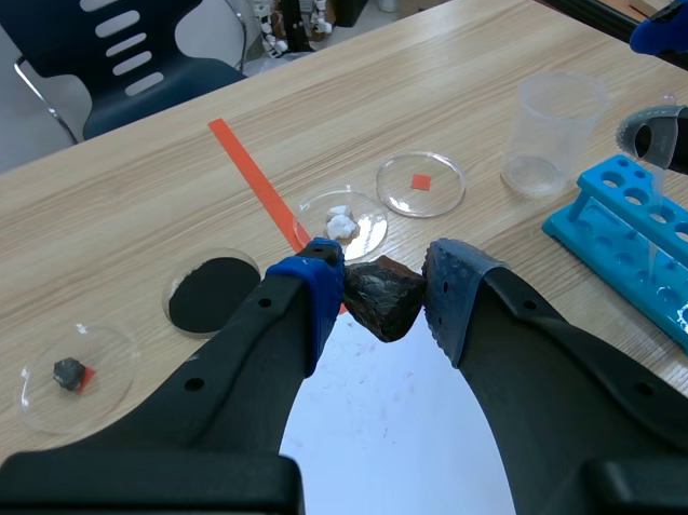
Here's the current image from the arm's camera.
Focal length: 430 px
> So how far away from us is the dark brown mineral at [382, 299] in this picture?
Approx. 13.4 cm.
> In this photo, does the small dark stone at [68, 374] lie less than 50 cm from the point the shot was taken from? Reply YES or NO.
YES.
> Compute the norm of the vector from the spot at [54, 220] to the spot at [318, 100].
Approx. 33.0 cm.
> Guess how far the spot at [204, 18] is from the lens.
Approx. 161.1 cm.
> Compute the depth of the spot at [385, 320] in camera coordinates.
Approx. 13.1 cm.
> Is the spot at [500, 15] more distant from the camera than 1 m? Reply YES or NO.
NO.
